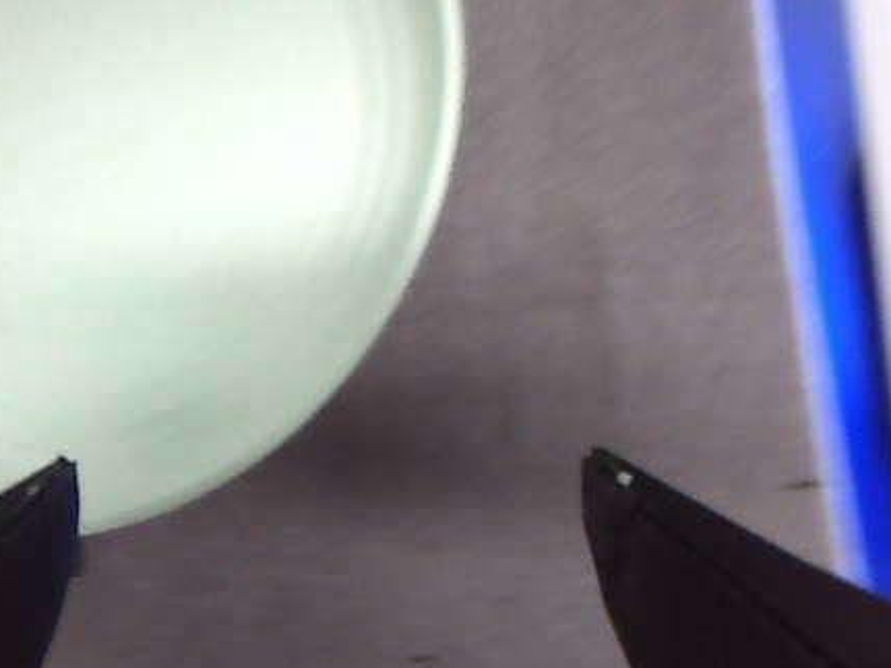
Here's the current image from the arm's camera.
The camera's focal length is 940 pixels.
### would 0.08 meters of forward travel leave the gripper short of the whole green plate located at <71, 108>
yep

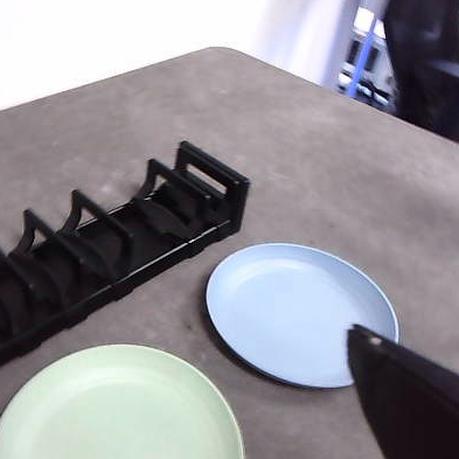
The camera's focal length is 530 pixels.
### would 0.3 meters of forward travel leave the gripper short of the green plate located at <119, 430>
nope

